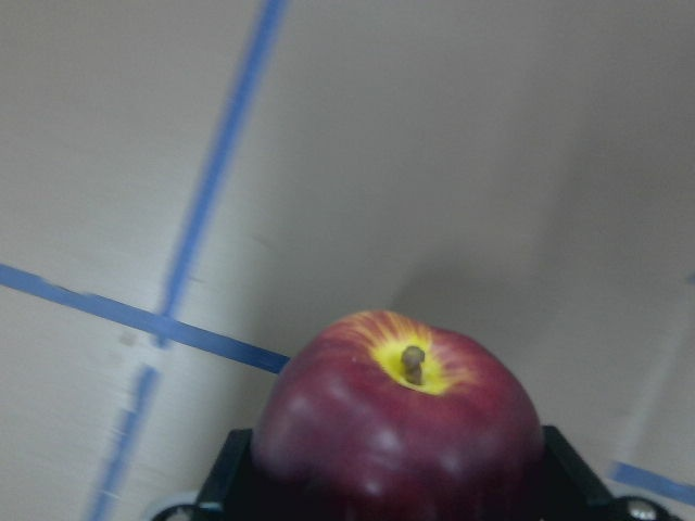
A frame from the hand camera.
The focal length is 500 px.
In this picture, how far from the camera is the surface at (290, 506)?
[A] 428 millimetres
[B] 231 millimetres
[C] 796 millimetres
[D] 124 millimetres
D
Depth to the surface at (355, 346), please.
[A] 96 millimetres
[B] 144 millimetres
B
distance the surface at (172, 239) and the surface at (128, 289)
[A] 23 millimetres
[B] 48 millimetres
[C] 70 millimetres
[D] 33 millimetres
D
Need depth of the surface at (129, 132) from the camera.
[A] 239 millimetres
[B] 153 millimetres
A
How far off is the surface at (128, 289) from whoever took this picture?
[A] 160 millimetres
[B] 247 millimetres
B
